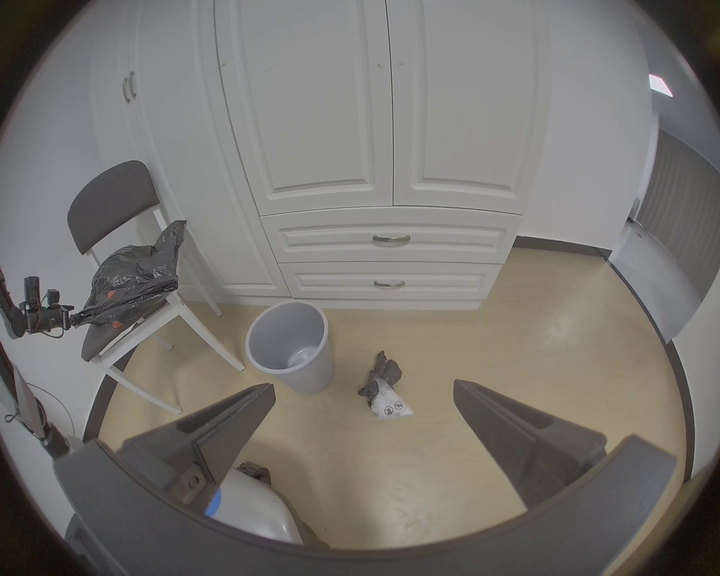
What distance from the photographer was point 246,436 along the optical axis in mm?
60

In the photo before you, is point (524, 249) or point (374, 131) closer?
point (374, 131)

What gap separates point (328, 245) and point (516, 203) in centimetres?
57.5

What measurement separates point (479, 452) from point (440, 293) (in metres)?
0.548

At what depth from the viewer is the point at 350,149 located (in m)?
0.401

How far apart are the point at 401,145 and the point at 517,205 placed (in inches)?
14.47

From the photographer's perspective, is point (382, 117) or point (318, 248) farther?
point (318, 248)

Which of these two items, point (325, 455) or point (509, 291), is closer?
point (325, 455)

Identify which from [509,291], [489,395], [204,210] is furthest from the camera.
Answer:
[509,291]

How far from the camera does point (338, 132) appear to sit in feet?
1.219

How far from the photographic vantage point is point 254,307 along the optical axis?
0.876 m

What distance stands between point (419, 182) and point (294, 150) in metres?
0.321

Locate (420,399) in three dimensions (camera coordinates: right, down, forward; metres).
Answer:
(0.189, 0.347, 0.545)

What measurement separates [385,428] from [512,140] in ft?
2.758

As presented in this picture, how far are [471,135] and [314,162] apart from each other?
1.253ft

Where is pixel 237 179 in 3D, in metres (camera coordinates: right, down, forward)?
(-0.350, -0.310, 0.451)

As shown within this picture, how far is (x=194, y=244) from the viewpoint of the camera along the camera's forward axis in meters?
0.625

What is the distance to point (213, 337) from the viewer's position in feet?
1.684

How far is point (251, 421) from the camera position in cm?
6.5

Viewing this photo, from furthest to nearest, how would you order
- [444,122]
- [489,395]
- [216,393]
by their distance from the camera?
1. [216,393]
2. [444,122]
3. [489,395]

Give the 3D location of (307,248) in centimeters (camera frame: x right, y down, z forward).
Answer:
(-17.2, -12.8, 61.5)

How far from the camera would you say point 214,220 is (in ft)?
1.795

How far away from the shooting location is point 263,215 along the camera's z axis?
537mm
